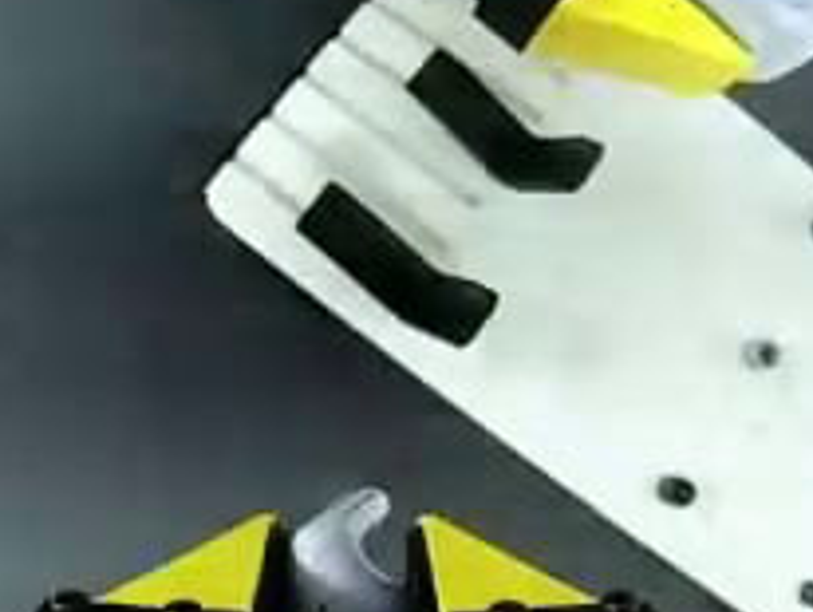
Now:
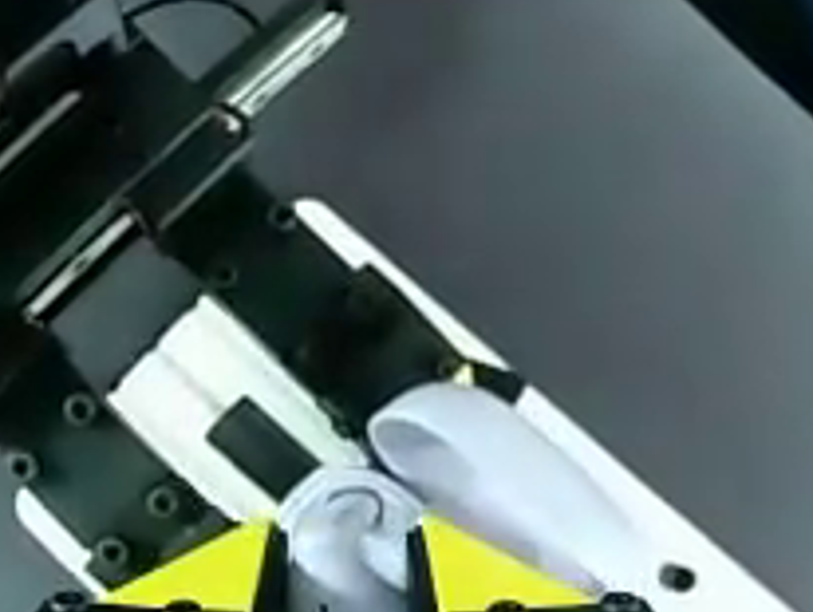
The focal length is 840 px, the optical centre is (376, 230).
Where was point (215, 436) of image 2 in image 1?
[416, 83]
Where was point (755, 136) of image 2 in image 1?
out of view
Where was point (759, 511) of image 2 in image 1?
out of view
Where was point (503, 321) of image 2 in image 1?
hidden
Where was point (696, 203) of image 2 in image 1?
out of view
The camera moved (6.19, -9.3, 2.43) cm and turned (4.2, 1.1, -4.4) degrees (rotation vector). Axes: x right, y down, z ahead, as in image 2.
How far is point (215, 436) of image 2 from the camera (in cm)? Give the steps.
Same point in image 1: (416, 83)
Lens distortion: small
Corrected for the turn = (416, 83) rotated by (-4.2, -1.1, 4.4) degrees = (408, 149)
Shift in y = 149 − 436 = -287 px
Pixels from centre = 149 − 230 = -81 px
Depth = (focal length × move down − pixels from centre × move ahead) / shift = (840 × (-9.3) − (-81) × 2.43) / (-287) = (-7812 − (-196.83)) / (-287) = -7615.17 / (-287) = 26.5 cm
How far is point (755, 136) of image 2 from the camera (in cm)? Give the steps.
Same point in image 1: out of view, so can't triangulate
Depth by eye ≈ 34.2 cm
